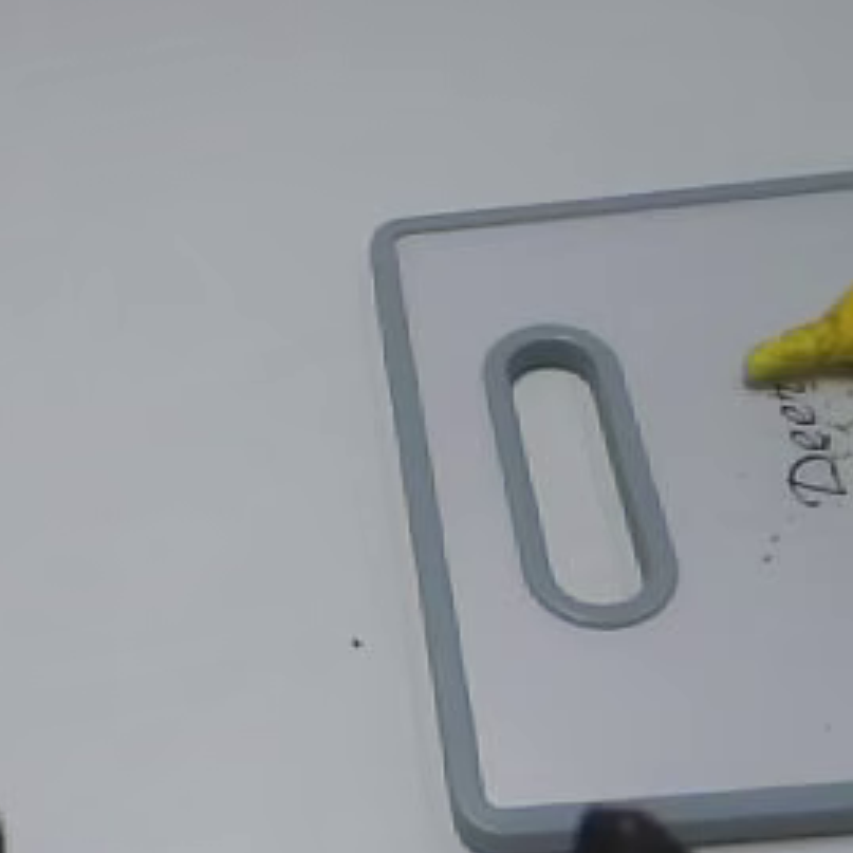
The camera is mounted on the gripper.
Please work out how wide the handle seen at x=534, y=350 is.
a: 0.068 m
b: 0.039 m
b: 0.039 m
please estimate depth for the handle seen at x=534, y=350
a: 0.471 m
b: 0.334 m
a: 0.471 m
